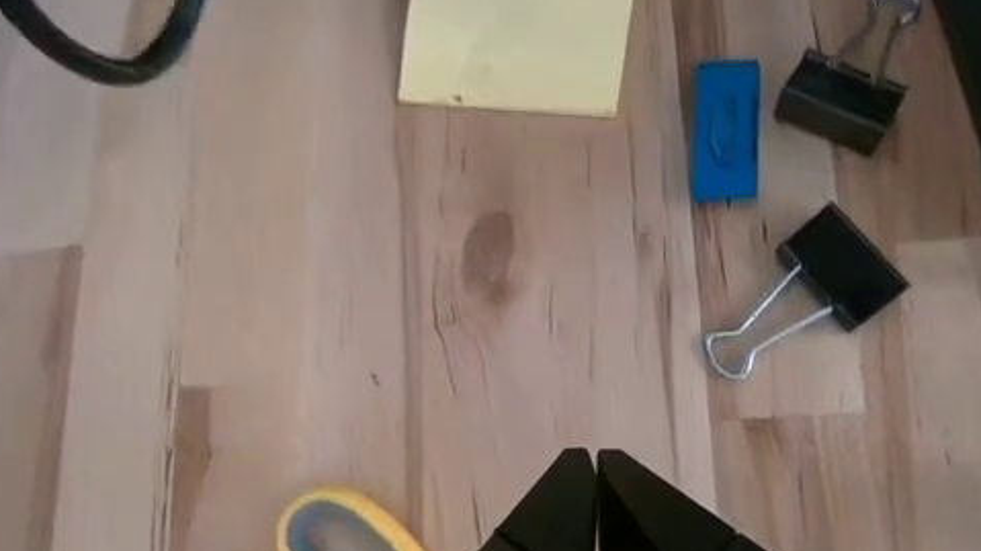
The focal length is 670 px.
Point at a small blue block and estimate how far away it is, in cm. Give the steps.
Pixel: (728, 82)
Edges: (696, 131), (759, 133)
Apparent size = sqrt((759 - 696)^2 + (133 - 131)^2) = 63 px
Physical size: about 1.9 cm
Depth = focal length * physical size / apparent size = 670 * 1.9 / 63 = 20.2 cm
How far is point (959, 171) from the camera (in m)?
0.196
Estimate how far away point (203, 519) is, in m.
0.215
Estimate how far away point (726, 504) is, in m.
0.189
